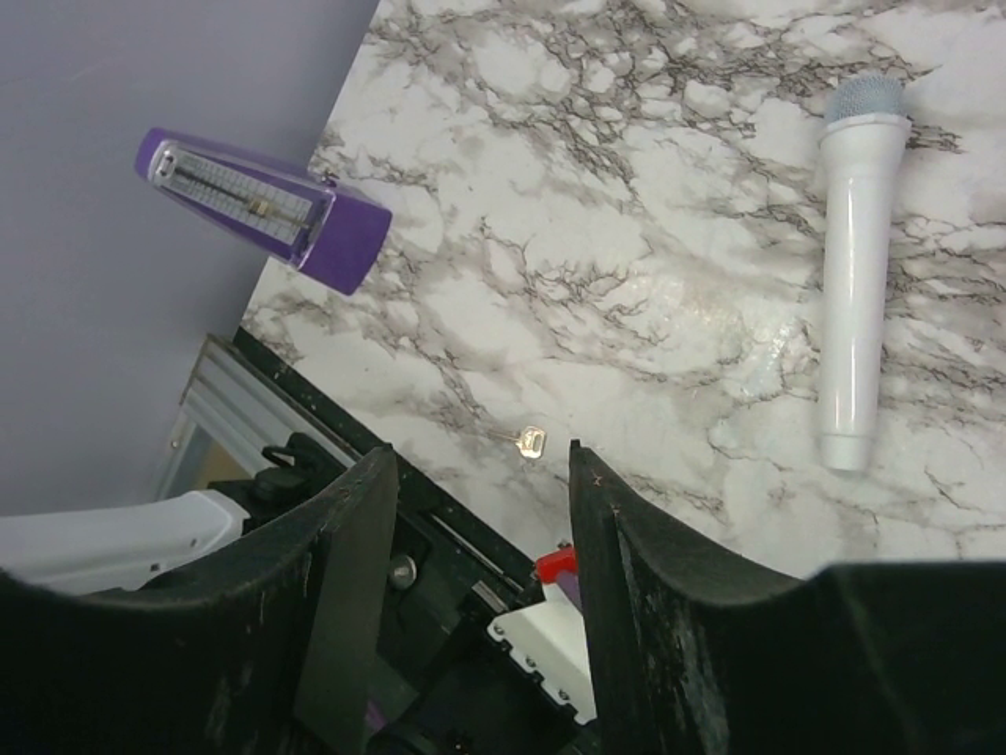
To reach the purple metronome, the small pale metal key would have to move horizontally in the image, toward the left.
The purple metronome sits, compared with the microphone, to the left in the photo.
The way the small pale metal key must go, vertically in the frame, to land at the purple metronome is up.
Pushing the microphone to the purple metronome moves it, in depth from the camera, farther
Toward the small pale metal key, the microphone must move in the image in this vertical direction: down.
